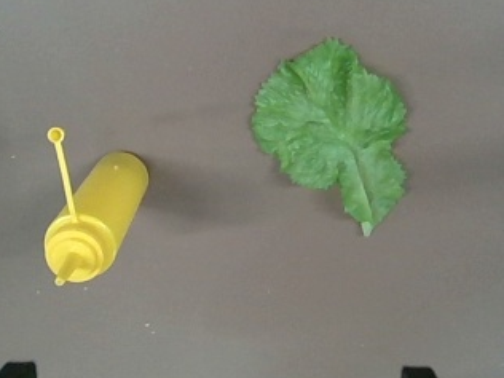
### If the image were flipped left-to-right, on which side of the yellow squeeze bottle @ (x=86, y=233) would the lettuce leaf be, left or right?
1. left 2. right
1

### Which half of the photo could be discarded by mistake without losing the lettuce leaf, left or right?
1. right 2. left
2

